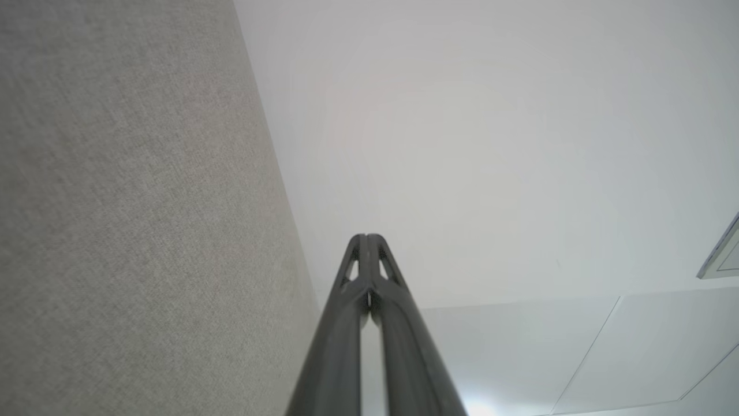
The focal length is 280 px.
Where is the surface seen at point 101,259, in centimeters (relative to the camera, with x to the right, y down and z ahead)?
(-13.9, 3.3, 14.4)

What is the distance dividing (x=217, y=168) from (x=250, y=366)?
19.4 cm

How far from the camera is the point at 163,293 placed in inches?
7.13

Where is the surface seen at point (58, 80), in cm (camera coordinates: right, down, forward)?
(-14.8, -5.5, 12.8)

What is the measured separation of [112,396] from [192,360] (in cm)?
5.9

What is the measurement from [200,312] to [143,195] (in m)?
0.097

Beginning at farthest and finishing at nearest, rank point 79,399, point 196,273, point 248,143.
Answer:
1. point 248,143
2. point 196,273
3. point 79,399

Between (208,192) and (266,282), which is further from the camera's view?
(266,282)

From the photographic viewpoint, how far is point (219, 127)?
26.0 cm

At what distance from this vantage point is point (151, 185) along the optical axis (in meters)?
0.179

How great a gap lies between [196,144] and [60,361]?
0.157 m

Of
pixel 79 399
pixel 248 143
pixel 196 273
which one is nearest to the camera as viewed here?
pixel 79 399

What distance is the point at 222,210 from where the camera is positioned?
0.252 meters

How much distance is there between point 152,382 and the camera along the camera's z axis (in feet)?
0.552

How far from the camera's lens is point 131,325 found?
0.158 metres

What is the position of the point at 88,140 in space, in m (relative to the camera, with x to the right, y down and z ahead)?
(-0.144, -0.029, 0.141)

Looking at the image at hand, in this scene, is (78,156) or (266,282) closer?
(78,156)

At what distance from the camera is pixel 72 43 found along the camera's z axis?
0.135 m

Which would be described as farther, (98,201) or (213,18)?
(213,18)

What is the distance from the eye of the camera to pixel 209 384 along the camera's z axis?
21.6 cm

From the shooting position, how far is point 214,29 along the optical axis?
26.9cm

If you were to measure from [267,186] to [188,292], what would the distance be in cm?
17.5

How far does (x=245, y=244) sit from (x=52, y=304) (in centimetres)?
16.7
